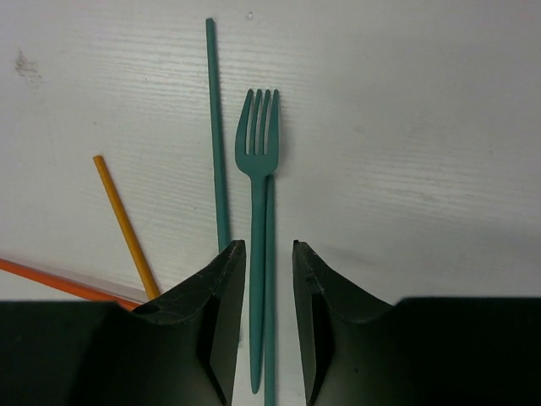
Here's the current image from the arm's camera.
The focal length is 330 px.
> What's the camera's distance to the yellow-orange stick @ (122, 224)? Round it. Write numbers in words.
Twenty centimetres.
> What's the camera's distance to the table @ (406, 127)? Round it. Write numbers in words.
Seventeen centimetres.
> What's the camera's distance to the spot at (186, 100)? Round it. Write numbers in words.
Nineteen centimetres.
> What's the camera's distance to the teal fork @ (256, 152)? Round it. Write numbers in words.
Eighteen centimetres.
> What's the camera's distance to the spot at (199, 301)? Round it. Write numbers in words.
Eight centimetres.
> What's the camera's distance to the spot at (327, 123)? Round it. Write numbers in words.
Eighteen centimetres.
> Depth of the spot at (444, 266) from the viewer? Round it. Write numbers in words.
Eighteen centimetres.
